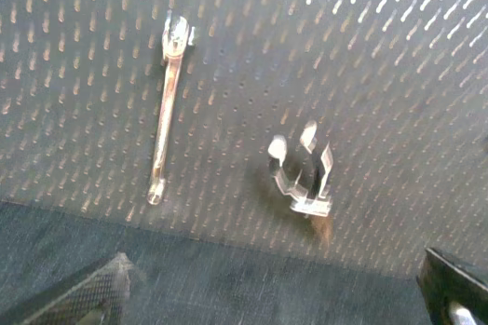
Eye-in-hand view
Q: Is the gripper to the left of the wrench at (175, 35) in the image?
A: No B: Yes
A: A
Q: Measured only along the gripper's pointing direction, how far away from the fingertips is the wrench at (175, 35)?
A: 5.5 inches B: 8.6 inches
A: B
Q: Looking at this wrist-camera photo, should the end effector go up or down to be pointed right at the wrench at (175, 35)?
A: up B: down
A: A
